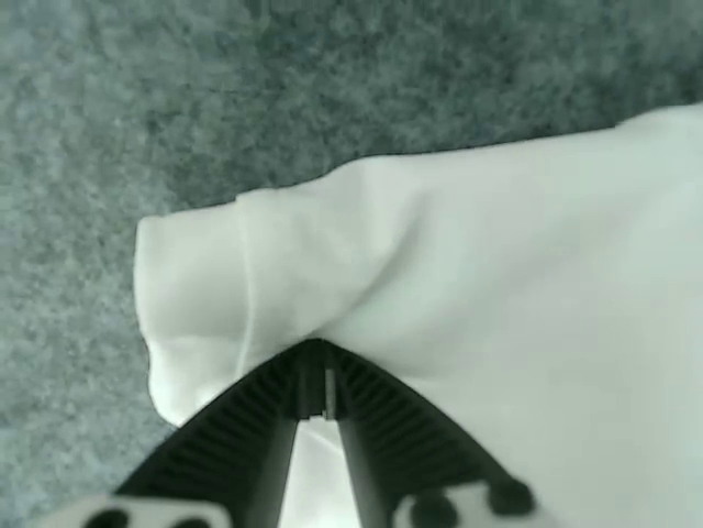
The camera sees point [25, 392] at a depth of 12.4 centimetres.
For point [182, 172] versus point [679, 444], the deeper object is point [679, 444].
The depth at the white shirt near [494, 285] is 10.7 centimetres.
